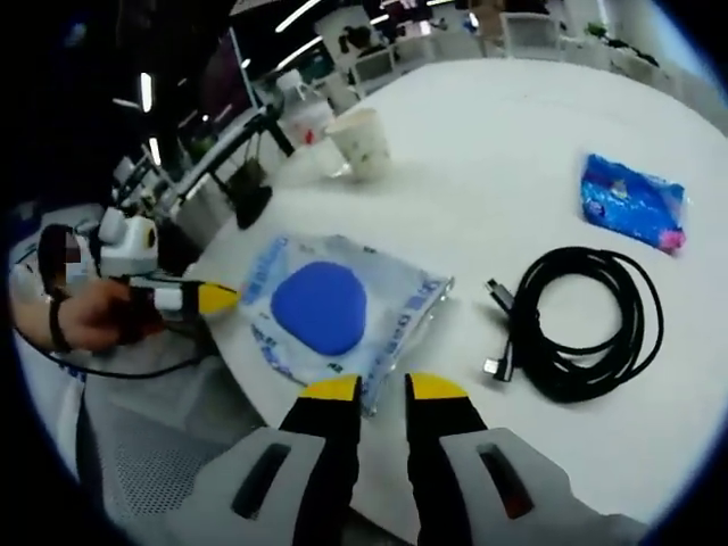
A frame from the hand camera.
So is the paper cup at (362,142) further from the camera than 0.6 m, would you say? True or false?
false

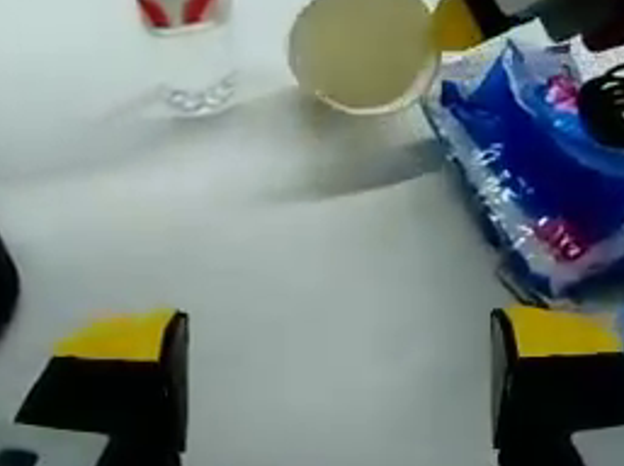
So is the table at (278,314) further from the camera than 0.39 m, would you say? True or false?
false

